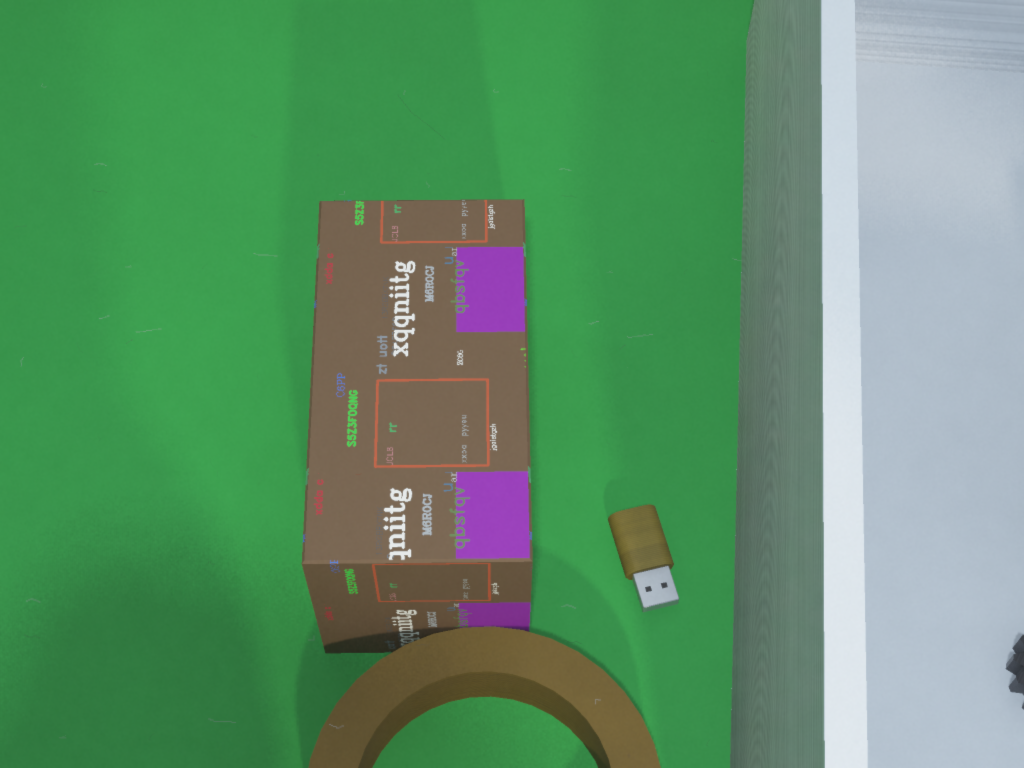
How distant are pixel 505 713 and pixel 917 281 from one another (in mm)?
215

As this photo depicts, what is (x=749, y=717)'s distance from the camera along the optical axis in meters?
0.478

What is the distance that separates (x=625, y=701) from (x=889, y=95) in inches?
10.57

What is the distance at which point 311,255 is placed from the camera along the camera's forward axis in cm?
60.6

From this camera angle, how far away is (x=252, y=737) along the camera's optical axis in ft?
1.708

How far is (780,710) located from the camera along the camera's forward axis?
16.38 inches

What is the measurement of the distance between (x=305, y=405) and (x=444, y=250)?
3.57 inches

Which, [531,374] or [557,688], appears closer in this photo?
[557,688]

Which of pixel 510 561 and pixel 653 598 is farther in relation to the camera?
pixel 653 598

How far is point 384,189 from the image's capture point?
2.033ft

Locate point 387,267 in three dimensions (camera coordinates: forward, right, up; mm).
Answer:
(515, -38, 36)

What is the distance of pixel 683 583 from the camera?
54.6 cm

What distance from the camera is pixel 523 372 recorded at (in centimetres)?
49.8

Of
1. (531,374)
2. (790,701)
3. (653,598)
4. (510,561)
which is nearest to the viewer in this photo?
(790,701)

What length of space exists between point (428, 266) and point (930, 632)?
19.7cm

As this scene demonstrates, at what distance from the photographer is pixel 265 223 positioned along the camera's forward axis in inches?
24.10

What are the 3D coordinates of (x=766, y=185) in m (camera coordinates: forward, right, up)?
(0.542, 0.082, 0.064)
